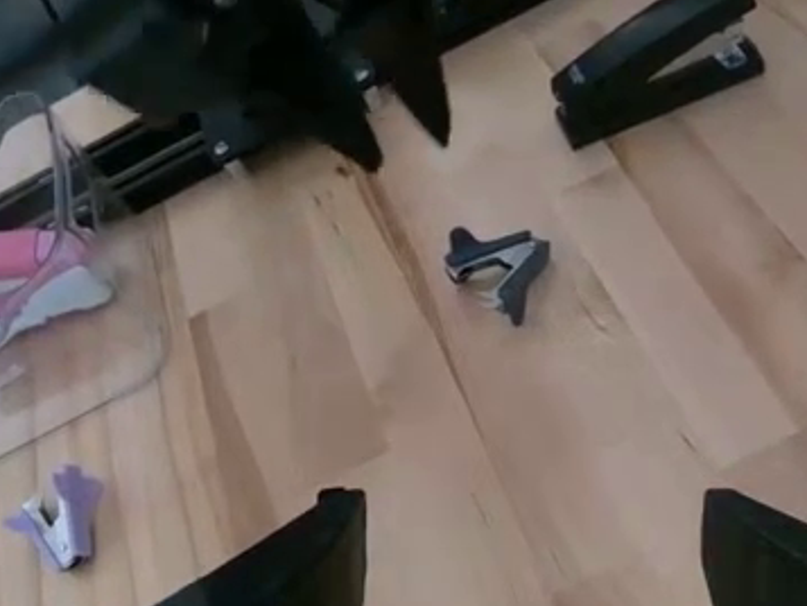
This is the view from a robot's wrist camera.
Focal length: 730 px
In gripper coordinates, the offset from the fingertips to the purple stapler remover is 9.4 inches left, 5.9 inches down and 9.9 inches forward.
